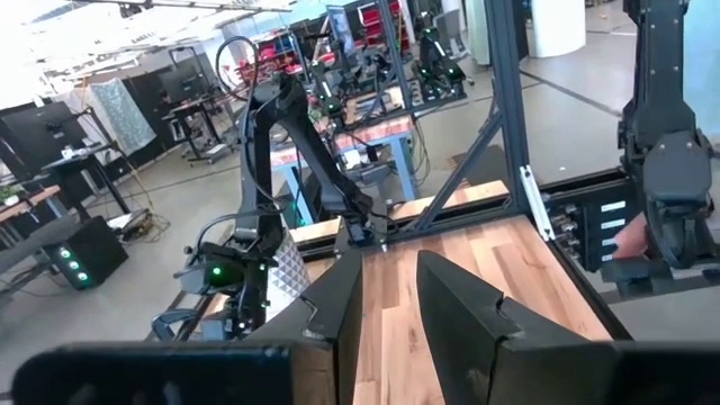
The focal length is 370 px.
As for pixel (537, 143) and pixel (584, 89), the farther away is pixel (584, 89).
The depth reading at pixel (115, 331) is 2.5 m.
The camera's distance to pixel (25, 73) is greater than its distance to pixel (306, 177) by 1.9 m.
